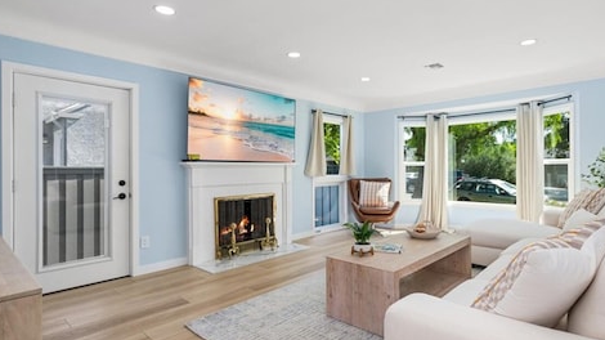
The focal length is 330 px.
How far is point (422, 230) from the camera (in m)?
2.977
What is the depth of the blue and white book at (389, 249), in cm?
263.3
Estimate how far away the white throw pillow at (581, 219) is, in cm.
249.0
